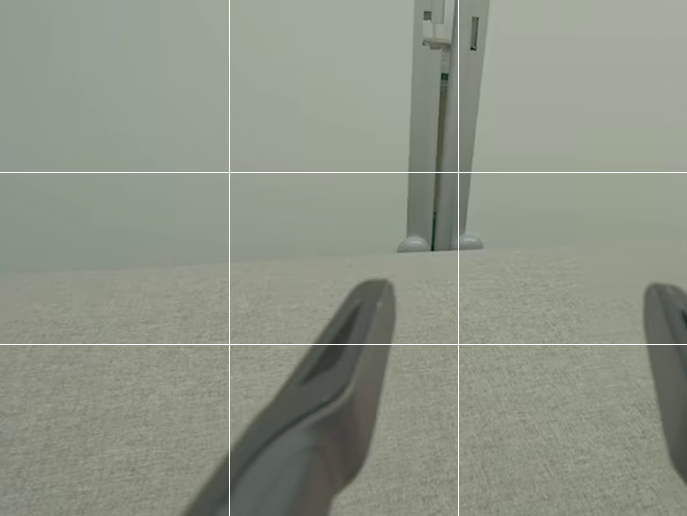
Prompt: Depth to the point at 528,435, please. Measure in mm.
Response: 276 mm, roughly.

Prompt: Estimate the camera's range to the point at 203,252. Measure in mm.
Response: Its depth is about 769 mm.

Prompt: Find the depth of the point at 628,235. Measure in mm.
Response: I'd estimate 809 mm.

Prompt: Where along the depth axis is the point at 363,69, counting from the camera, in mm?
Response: 689 mm, roughly.

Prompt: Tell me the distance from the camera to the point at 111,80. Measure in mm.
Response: Roughly 681 mm from the viewpoint.

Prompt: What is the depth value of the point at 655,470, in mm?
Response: I'd say 251 mm.

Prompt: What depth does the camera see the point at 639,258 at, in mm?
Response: Approximately 448 mm.

